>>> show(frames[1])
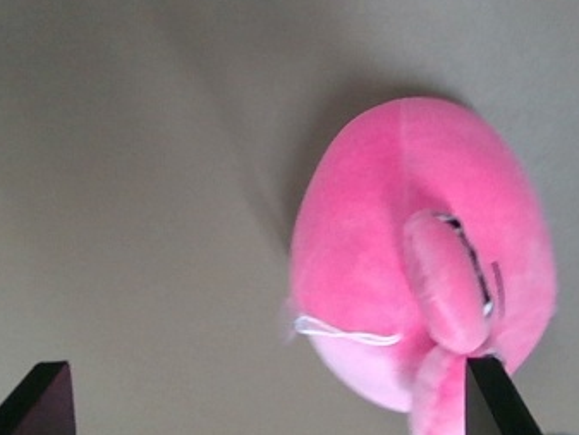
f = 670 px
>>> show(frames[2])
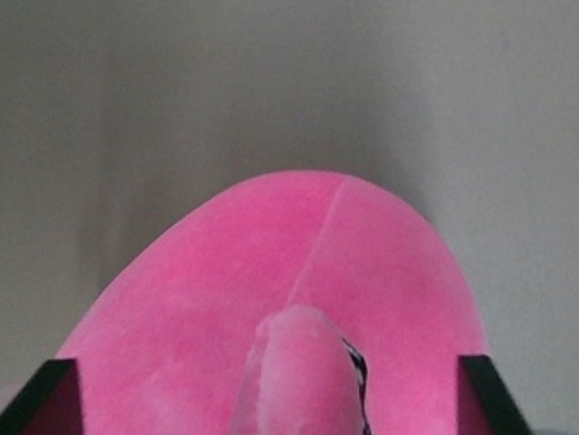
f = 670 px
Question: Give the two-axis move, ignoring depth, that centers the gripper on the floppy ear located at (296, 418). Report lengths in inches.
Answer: right by 0.3 inches, down by 0.7 inches

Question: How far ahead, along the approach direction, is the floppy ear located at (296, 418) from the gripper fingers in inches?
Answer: 0.4 inches

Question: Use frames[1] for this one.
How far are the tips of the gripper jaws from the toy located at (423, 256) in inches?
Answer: 5.6 inches

